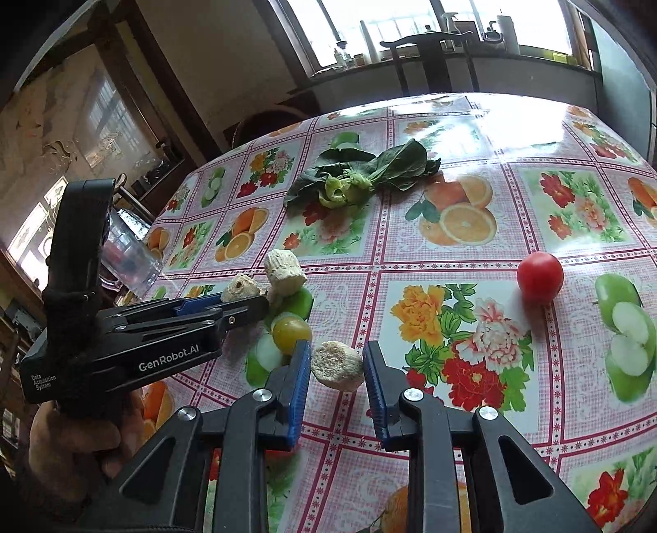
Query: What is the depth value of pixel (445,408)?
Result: 2.7 in.
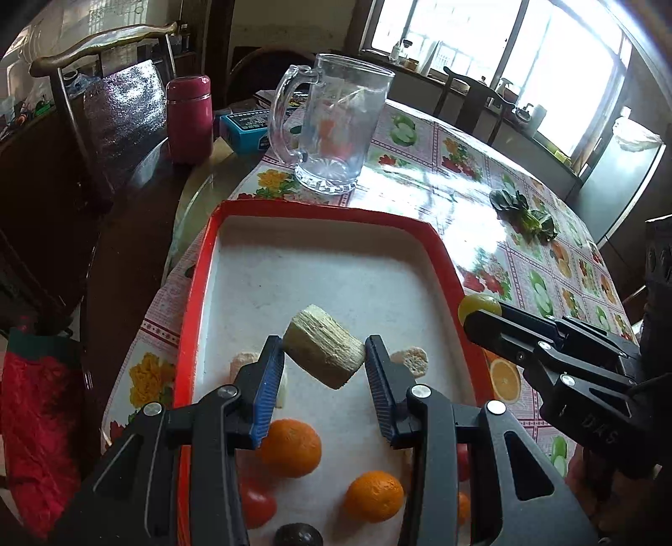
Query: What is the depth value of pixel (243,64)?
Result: 48.0 in.
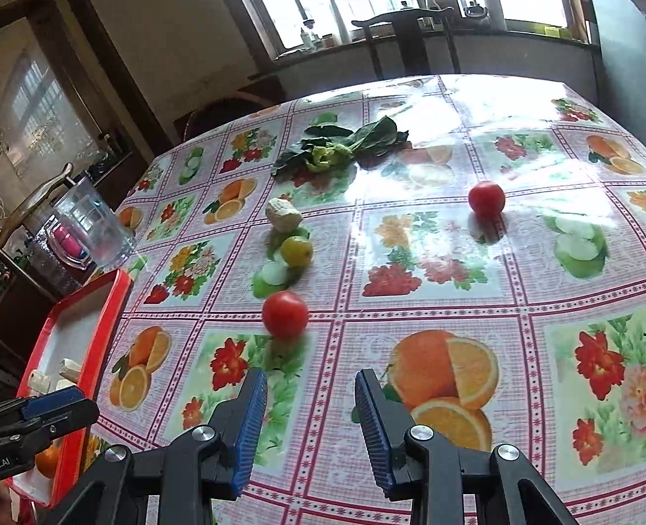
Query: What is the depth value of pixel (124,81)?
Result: 50.8 in.
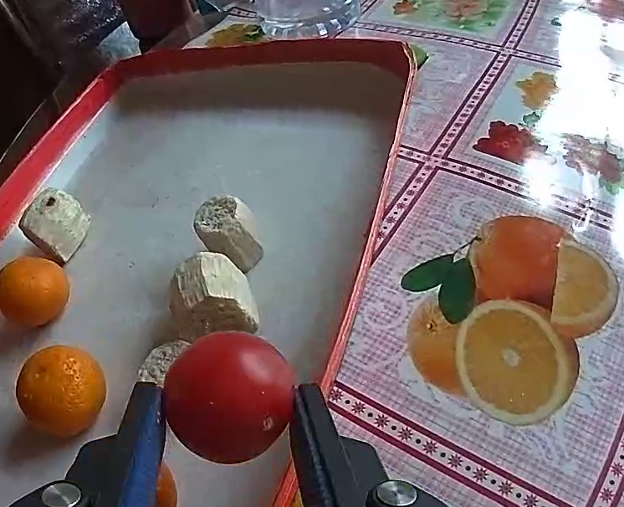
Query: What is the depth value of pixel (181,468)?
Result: 6.4 in.
